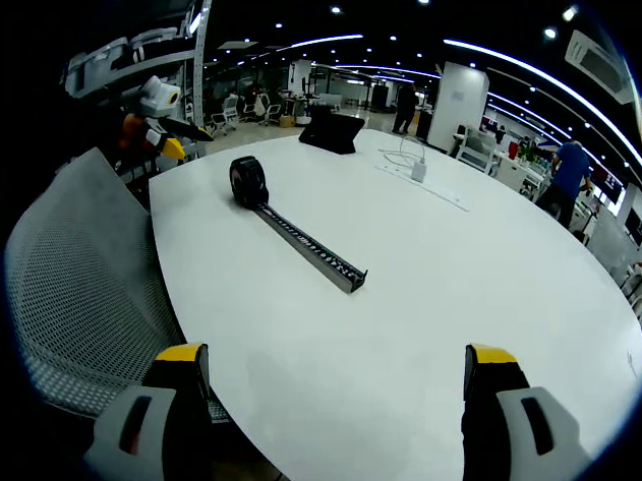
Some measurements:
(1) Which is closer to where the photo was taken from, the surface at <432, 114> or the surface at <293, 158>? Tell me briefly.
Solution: I'd say the surface at <293, 158>.
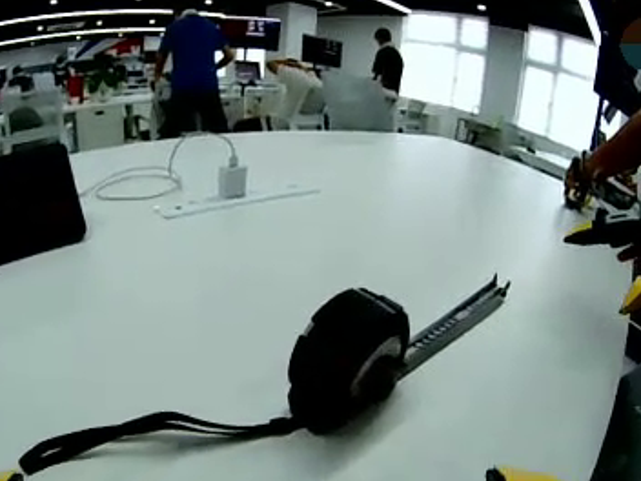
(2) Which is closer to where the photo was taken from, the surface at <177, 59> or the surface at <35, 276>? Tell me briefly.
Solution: I'd say the surface at <35, 276>.
